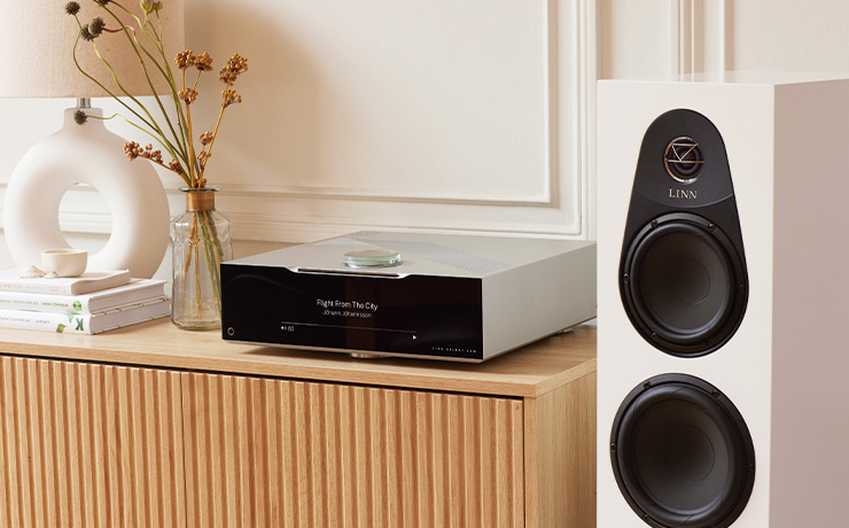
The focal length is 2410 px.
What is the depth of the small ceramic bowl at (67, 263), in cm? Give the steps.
Edges: (40, 263), (87, 263)
Real size ≈ 6.3 cm
Size in pixels = 87 - 40 = 47 px
Depth = focal length · real size / size in pixels = 2410 · 6.3 / 47 = 323.0 cm
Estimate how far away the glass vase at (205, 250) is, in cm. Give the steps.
Edges: (201, 188), (203, 331)
Real size ≈ 19.1 cm
Size in pixels = √((203 - 201)² + (331 - 188)²) = 143 px
Depth = focal length · real size / size in pixels = 2410 · 19.1 / 143 = 321.9 cm
